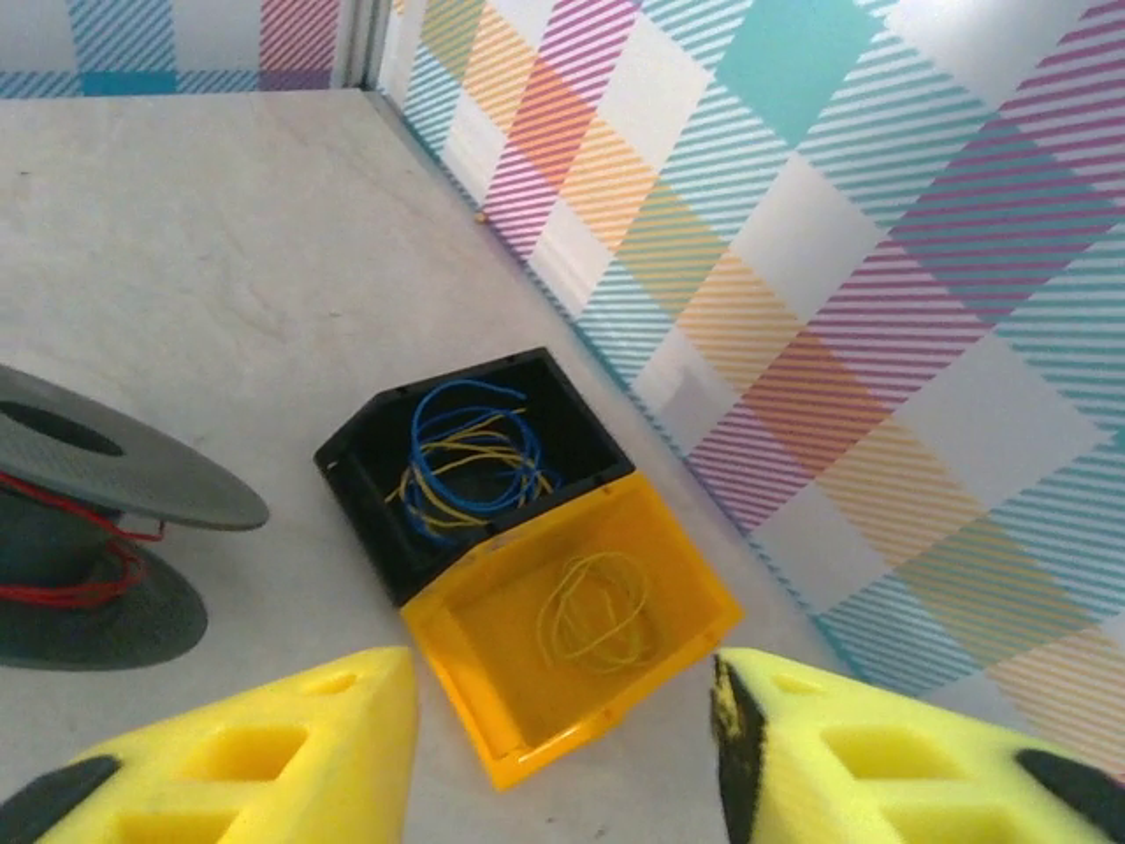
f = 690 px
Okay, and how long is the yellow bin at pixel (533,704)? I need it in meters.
Around 0.18 meters long.
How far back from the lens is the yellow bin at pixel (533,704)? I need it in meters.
It's roughly 0.44 meters from the lens.
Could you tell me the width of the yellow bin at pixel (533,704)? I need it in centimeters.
That'd be about 12 centimeters.
